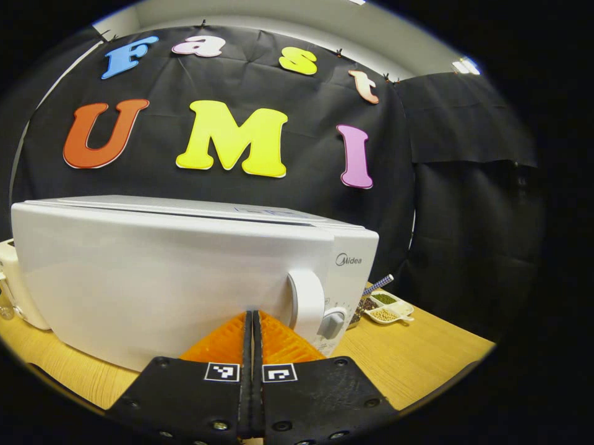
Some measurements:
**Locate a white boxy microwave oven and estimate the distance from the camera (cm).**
(187, 278), 10.8 centimetres

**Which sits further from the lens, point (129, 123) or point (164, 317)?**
Point (129, 123).

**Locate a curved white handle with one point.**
(308, 301)

